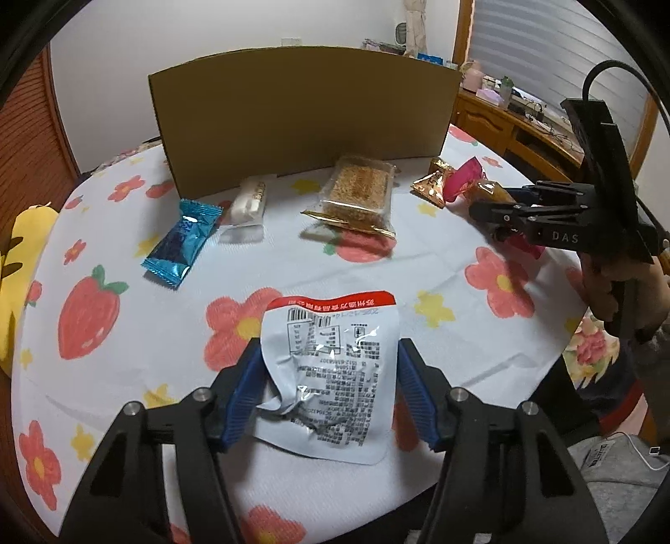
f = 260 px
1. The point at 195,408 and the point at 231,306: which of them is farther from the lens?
the point at 231,306
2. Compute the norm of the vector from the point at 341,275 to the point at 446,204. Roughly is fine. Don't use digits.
fourteen centimetres
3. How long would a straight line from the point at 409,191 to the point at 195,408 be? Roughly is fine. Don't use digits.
twenty-three centimetres
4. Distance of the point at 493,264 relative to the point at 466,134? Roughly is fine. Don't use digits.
thirty-six centimetres
